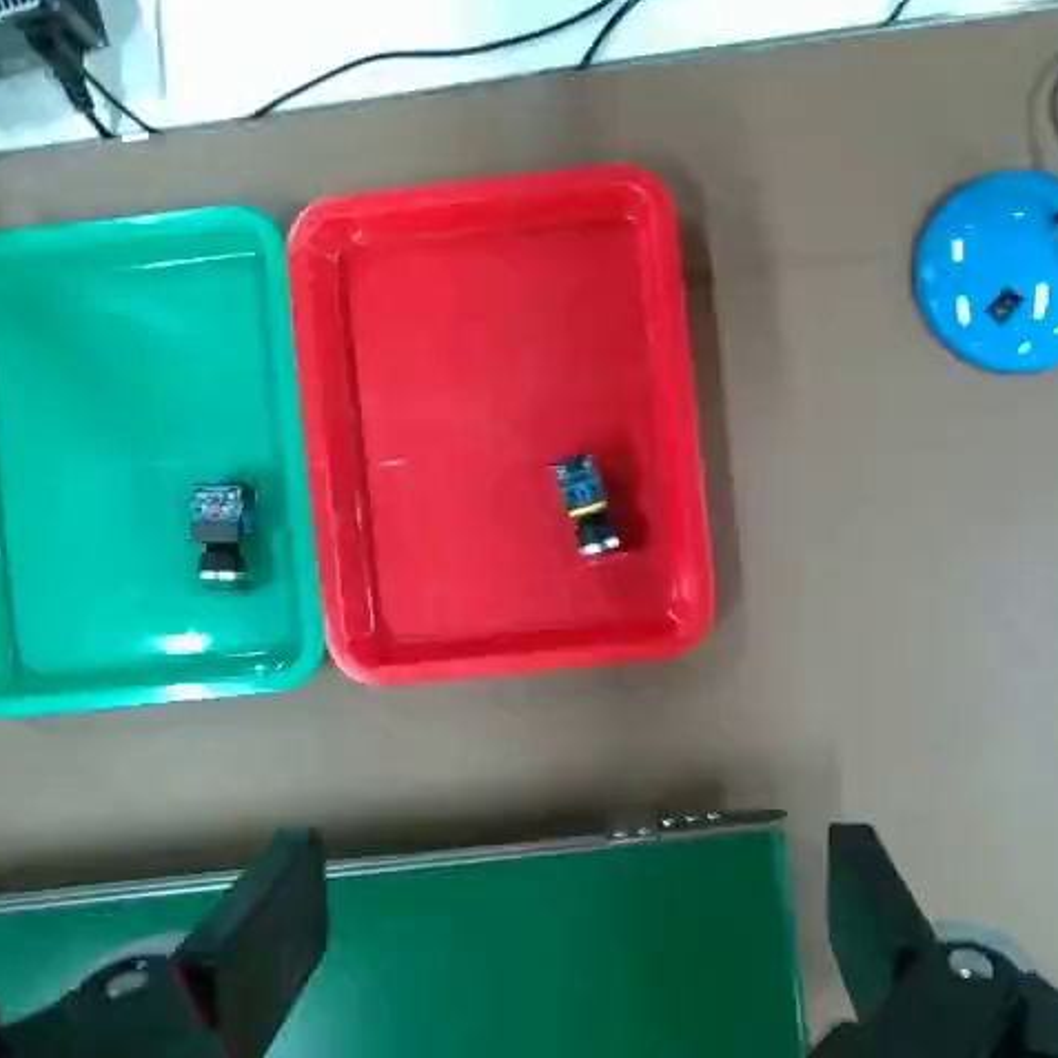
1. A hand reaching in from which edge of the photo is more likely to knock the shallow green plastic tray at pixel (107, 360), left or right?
Left
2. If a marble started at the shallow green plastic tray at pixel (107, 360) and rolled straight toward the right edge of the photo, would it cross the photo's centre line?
Yes
